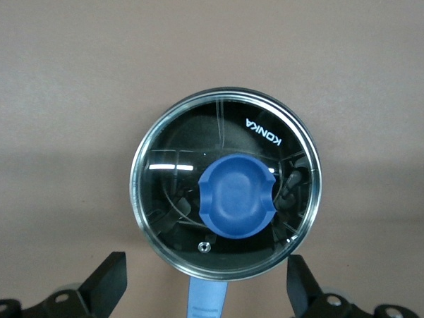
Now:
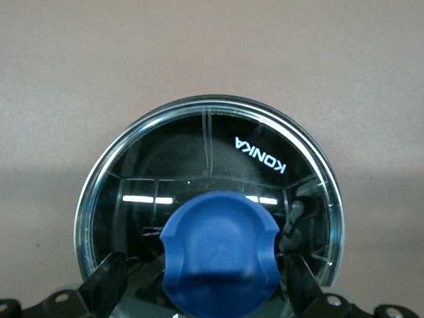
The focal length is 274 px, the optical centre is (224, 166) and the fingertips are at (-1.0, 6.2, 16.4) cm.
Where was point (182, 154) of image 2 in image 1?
[199, 131]
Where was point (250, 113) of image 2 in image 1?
[256, 101]
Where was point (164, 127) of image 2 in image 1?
[191, 111]
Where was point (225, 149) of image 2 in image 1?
[233, 128]
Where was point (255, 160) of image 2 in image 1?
[259, 136]
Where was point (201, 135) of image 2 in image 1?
[215, 116]
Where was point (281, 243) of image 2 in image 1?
[276, 202]
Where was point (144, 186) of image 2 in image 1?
[169, 156]
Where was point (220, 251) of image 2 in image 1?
[236, 194]
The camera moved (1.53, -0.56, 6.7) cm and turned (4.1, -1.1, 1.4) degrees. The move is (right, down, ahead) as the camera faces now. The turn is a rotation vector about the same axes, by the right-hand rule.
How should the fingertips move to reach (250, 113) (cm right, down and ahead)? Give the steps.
Match in image 1: (256, 101)
Lens distortion: small, but the shift is too small to rely on once the turn is undone
Depth by eye ≈ 16.9 cm
Right of the camera = (x − centre x) × depth / focal length = (250 − 224) × 16.9 / 274 = 1.6 cm
Down from the camera = (y − centre y) × depth / focal length = (113 − 166) × 16.9 / 274 = -3.3 cm
From the fingertips = (right, down, depth) − fingertips = (1.6, -3.3, 16.9) − (-1.0, 6.2, 16.4) = (2.6, -9.5, 0.5) cm
If I closed now, would that point be between the fingertips? no
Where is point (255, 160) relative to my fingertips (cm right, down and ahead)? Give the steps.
Match in image 1: (259, 136)
Lens distortion: small
Corrected for the turn = (259, 136) rotated by (-4.1, 1.1, -1.4) degrees = (264, 155)
Parallax in x = 264 − 255 = 9 px, too small to triangulate
Depth by eye ≈ 17.6 cm
Right of the camera = (x − centre x) × depth / focal length = (255 − 224) × 17.6 / 274 = 2.0 cm
Down from the camera = (y − centre y) × depth / focal length = (160 − 166) × 17.6 / 274 = -0.4 cm
From the fingertips = (right, down, depth) − fingertips = (2.0, -0.4, 17.6) − (-1.0, 6.2, 16.4) = (3.0, -6.6, 1.2) cm
If I closed now, would that point be between the fingertips? no
